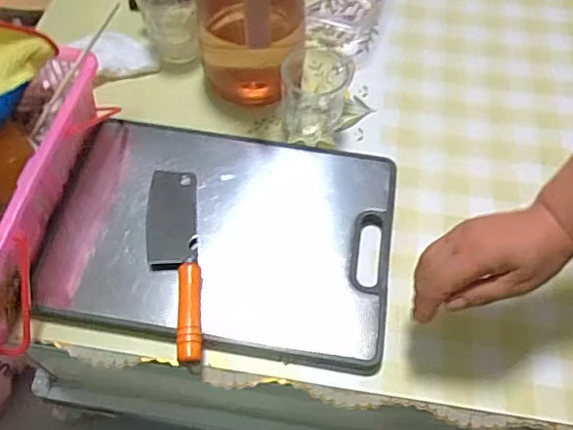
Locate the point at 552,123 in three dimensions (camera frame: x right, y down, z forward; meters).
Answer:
(0.334, -0.114, 0.687)

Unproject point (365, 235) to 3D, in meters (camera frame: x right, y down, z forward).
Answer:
(0.087, 0.022, 0.603)

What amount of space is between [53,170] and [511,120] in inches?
21.54

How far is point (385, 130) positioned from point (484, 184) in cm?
13.3

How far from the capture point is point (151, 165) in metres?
0.617

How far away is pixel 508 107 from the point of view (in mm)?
708

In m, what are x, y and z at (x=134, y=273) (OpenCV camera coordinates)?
(-0.153, 0.058, 0.550)

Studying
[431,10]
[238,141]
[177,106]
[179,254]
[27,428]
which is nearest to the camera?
[179,254]

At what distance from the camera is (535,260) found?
42.4 centimetres

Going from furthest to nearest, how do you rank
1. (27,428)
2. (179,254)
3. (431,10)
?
(27,428) → (431,10) → (179,254)

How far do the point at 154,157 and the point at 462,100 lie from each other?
15.61 inches

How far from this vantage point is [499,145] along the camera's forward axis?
67.1 cm

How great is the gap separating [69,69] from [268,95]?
0.229m

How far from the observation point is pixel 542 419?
49.8 cm

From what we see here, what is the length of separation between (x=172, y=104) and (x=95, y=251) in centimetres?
24.4

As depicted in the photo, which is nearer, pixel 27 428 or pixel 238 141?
pixel 238 141

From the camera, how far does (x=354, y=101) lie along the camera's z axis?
2.286 ft

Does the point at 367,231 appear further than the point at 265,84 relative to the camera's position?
No

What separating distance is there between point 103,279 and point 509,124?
1.684 ft

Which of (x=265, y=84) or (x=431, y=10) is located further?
(x=431, y=10)

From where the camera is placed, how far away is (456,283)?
431 mm

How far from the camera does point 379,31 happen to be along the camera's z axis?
760 mm

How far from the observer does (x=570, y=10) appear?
2.624 ft
